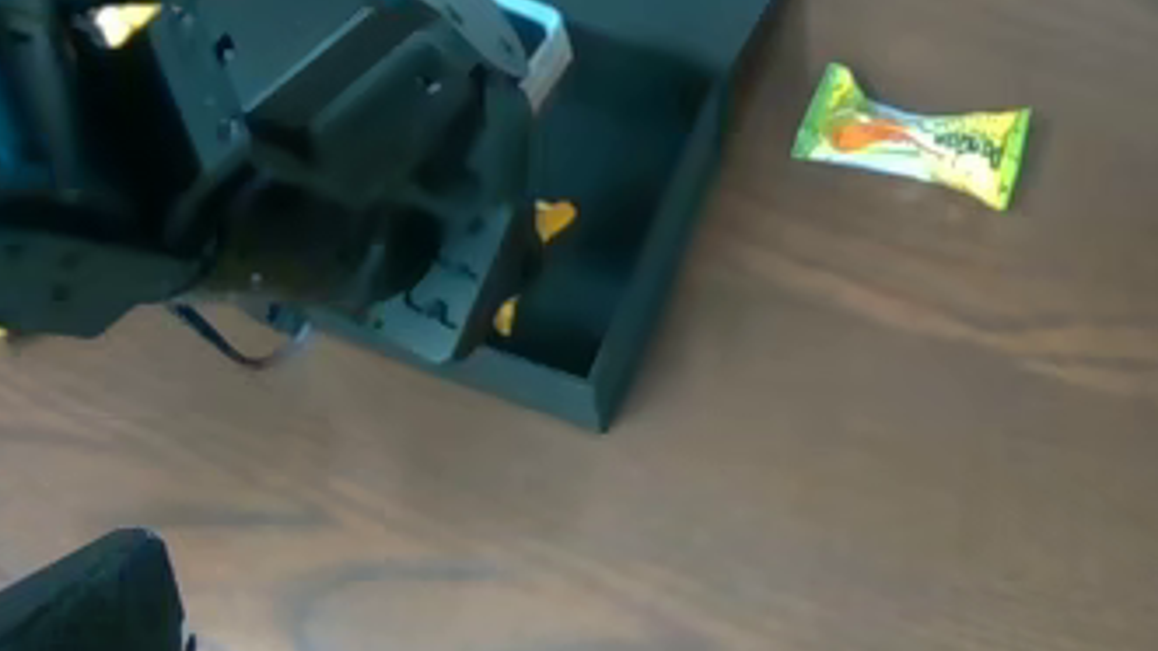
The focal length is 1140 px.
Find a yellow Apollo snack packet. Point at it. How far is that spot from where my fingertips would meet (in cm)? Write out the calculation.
Where the fingertips would meet: pixel (707, 615), depth ≈ 9.5 cm
Yellow Apollo snack packet: pixel (956, 152), depth ≈ 62.7 cm
Ahead = object depth - fingertip depth = 62.7 - 9.5 = 53.2 cm
Right of the fingertips ≈ 13.6 cm
Down from the fingertips ≈ -6.0 cm
Distance = sqrt(ahead^2 + right^2 + down^2) = sqrt(53.2^2 + 13.6^2 + (-6.0)^2) = 55.2 cm
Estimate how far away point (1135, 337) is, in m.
0.607
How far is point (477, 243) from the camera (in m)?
0.388
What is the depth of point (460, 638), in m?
0.529
